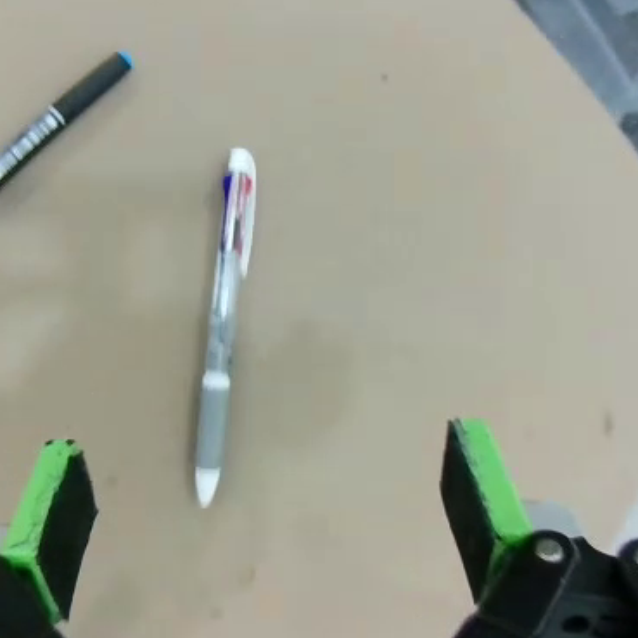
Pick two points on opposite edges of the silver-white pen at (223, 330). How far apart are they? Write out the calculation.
Real span ≈ 14.8 cm
Opposite edges: (203, 507), (245, 150)
Span in the image = sqrt((245 - 203)^2 + (507 - 150)^2) = 359 px
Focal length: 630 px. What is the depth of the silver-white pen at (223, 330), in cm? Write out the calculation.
Depth = focal length * real span / span in the image = 630 * 14.8 / 359 = 26.0 cm
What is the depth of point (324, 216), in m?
0.267
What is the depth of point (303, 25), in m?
0.258
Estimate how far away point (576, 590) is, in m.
0.084
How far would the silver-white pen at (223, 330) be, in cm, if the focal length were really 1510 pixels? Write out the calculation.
Depth = focal length * real span / span in the image = 1510 * 14.8 / 359 = 62.3 cm
